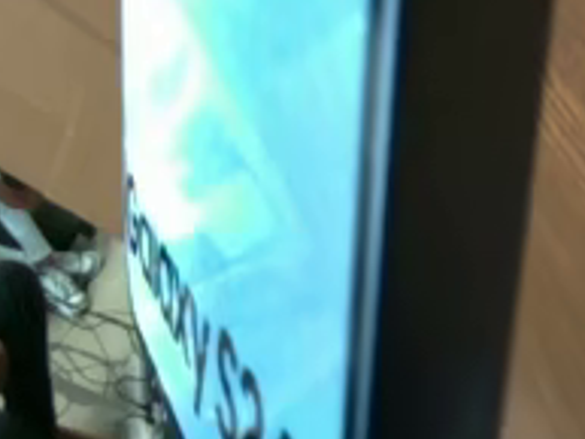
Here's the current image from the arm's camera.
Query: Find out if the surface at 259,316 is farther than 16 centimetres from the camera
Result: No.
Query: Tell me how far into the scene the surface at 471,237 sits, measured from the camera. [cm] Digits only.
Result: 4.8
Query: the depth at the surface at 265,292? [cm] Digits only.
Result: 6.2
